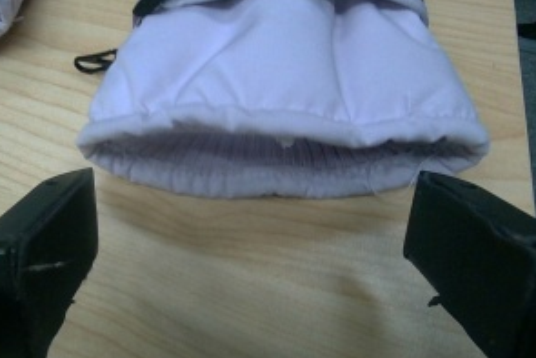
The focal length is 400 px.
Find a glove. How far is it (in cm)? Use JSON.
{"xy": [280, 91], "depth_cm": 10.1}
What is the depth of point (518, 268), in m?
0.064
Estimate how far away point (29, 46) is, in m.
0.172
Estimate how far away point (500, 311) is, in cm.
6.8
